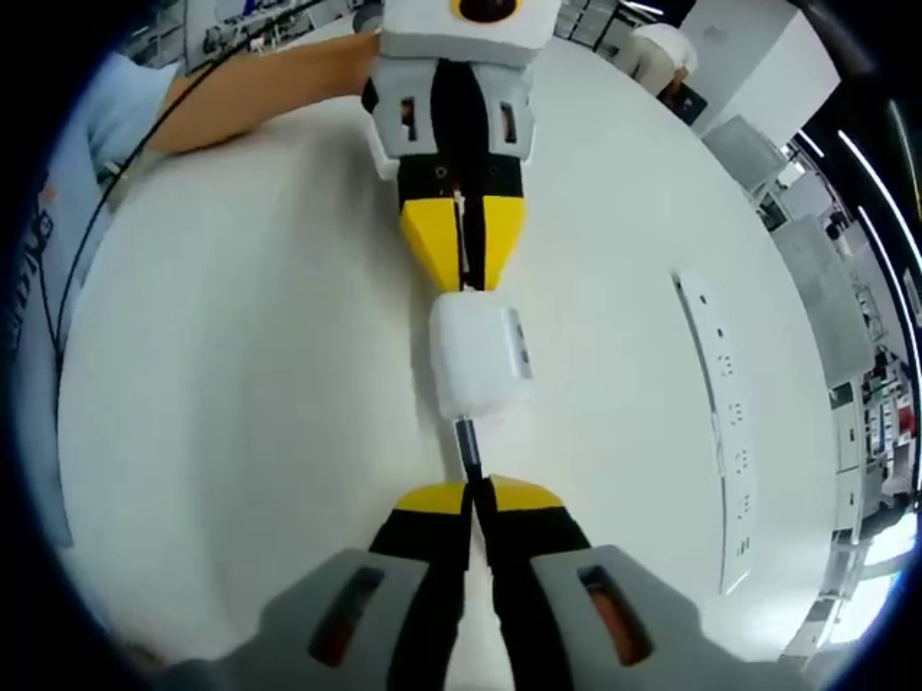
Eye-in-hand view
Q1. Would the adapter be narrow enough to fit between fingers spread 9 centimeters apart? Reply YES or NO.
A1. YES

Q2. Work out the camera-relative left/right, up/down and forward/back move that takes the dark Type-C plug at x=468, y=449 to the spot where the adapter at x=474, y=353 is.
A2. Right 0.2 centimeters, up 4.0 centimeters, back 0.5 centimeters

